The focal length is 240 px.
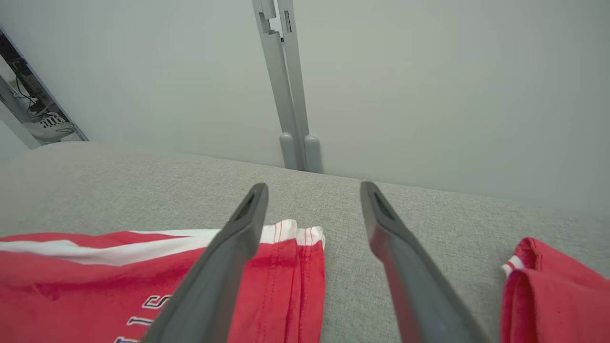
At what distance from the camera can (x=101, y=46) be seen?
25.67 inches

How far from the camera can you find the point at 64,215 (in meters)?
0.265

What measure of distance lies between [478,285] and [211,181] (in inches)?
11.02

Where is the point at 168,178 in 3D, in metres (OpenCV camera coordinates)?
(-0.177, 0.010, 0.304)

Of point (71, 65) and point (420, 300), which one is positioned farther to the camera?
point (71, 65)

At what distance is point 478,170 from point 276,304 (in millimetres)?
522

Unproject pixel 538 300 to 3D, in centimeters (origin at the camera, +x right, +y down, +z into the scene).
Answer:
(11.9, 6.6, 11.2)

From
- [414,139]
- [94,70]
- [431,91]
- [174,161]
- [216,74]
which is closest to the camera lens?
[174,161]

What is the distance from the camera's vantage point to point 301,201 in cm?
24.8

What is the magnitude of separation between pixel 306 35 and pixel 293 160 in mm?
317

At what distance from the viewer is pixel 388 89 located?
453mm

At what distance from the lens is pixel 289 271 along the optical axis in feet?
0.573

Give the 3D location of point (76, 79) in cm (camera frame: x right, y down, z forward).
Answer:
(-81.1, -32.7, 79.5)

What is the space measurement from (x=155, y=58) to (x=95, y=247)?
1.987ft

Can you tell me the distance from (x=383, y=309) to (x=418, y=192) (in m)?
0.134

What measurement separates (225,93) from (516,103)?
2.007 ft

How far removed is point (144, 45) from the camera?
594 millimetres

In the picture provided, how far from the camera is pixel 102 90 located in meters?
0.783

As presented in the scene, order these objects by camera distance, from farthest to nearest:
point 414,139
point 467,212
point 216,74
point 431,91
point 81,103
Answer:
point 81,103 → point 216,74 → point 414,139 → point 431,91 → point 467,212

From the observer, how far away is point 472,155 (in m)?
0.475

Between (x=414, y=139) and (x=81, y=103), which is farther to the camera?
(x=81, y=103)

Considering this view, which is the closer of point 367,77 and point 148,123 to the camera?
point 367,77

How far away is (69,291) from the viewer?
16.2 centimetres
